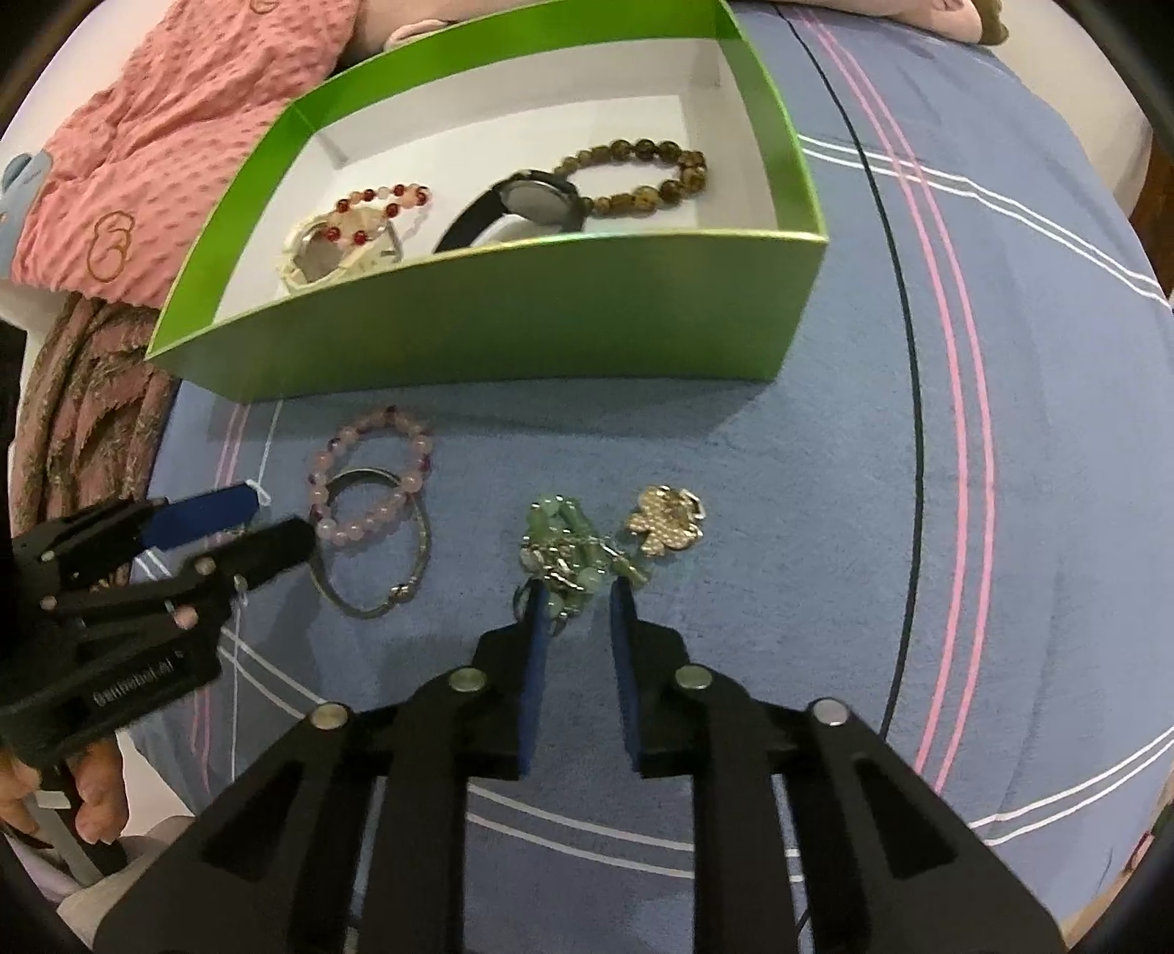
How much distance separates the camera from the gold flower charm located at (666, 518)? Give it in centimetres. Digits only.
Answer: 13.0
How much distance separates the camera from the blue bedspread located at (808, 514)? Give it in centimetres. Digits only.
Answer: 13.2
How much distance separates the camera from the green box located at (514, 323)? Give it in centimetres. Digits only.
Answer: 12.4
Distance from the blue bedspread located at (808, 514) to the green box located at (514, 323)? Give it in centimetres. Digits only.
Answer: 10.8
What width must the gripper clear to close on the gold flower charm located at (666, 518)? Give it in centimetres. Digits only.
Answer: 2.2
